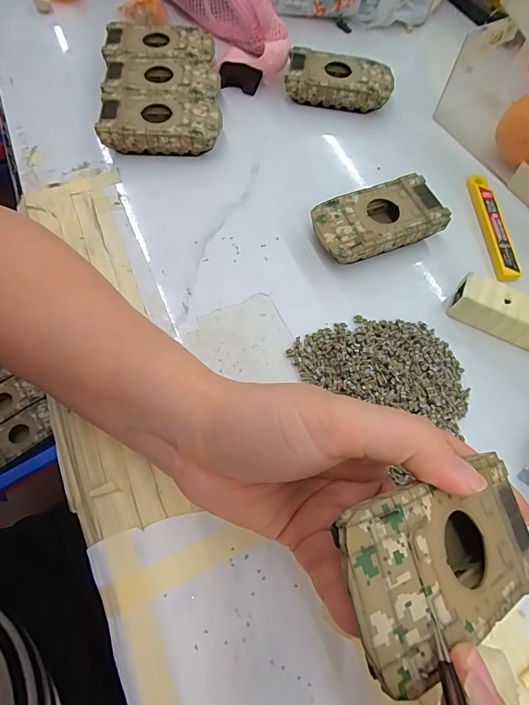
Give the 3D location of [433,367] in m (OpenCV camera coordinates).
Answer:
(0.113, 0.010, 0.264)

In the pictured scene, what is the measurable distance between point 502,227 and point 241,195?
0.21 meters

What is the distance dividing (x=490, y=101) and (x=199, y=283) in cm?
36.4

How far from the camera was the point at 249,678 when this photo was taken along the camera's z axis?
0.634 feet

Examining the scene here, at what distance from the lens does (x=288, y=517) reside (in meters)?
0.17

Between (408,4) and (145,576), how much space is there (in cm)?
57.0

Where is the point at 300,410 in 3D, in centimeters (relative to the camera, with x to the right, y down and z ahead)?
(1.3, 2.1, 14.1)

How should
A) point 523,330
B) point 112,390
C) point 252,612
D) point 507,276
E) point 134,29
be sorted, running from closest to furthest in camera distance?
1. point 112,390
2. point 252,612
3. point 523,330
4. point 507,276
5. point 134,29

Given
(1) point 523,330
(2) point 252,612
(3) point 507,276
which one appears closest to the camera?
(2) point 252,612

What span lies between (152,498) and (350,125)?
1.193 ft

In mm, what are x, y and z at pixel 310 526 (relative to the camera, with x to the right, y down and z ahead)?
(20, 75, 172)

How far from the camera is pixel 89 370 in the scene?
0.18 meters

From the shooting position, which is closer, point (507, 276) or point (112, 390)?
point (112, 390)

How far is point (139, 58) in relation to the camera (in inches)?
13.89

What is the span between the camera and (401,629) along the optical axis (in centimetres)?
11.2

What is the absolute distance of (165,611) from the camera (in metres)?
0.20

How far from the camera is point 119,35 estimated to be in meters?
0.36

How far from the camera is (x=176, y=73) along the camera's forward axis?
347mm

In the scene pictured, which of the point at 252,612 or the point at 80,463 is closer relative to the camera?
the point at 252,612

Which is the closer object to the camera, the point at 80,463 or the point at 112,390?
the point at 112,390

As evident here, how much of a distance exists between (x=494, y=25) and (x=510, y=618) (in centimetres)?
42.4

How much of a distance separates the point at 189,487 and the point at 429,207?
25.9 centimetres

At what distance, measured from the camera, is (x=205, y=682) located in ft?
0.63
